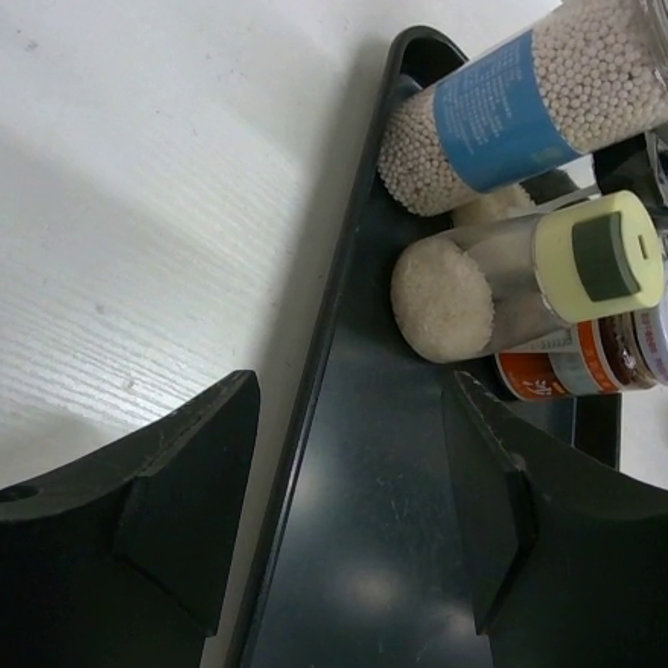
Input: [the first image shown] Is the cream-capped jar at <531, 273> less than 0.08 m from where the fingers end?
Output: no
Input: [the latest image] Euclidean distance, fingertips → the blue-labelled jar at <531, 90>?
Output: 0.149 m
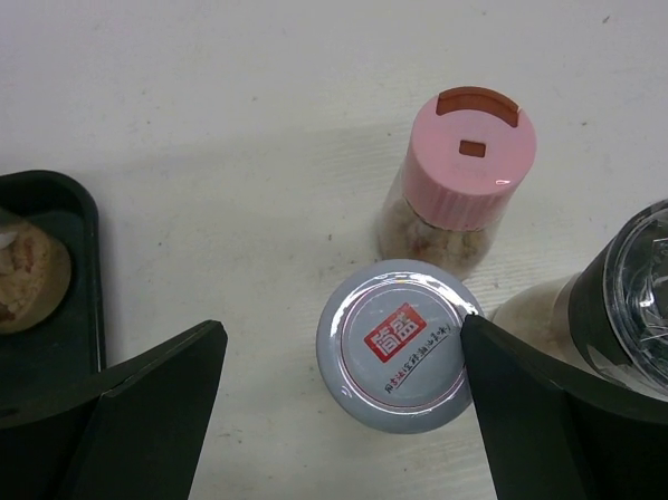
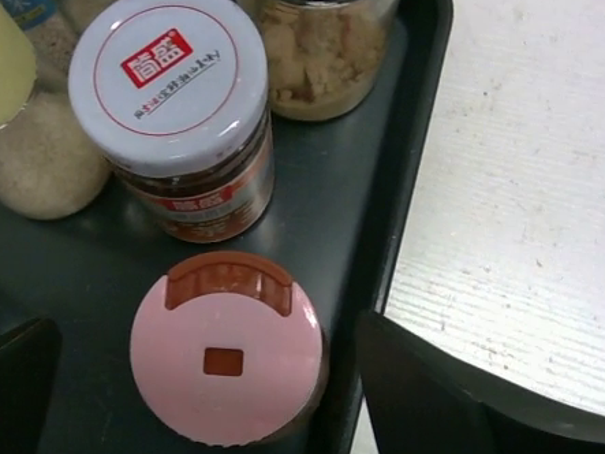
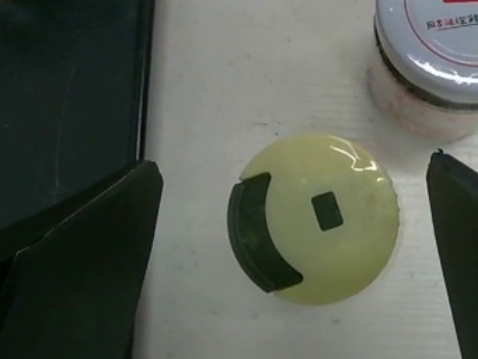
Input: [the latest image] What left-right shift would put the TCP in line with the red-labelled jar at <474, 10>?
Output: right: 0.056 m
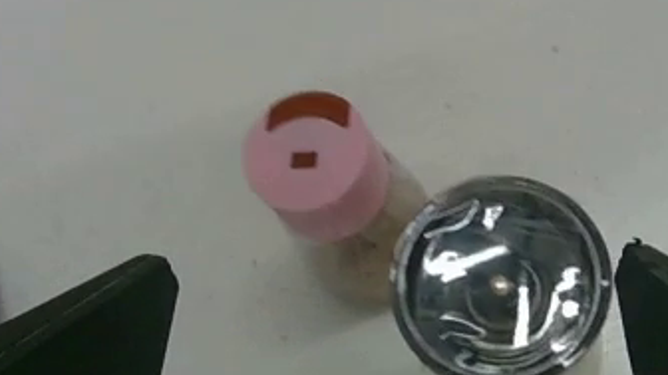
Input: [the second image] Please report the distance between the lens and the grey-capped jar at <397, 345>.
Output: 0.153 m
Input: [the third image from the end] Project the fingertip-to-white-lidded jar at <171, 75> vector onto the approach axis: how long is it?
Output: 0.063 m
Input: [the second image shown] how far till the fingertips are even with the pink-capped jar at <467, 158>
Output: 0.053 m
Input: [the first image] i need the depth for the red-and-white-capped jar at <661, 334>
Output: 0.261 m
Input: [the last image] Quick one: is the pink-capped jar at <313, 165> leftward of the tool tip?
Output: yes
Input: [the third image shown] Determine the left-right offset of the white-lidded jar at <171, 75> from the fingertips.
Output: left: 0.010 m
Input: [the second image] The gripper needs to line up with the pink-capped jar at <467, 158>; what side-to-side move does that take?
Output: right: 0.046 m
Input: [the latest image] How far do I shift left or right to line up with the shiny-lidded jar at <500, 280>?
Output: right: 0.028 m
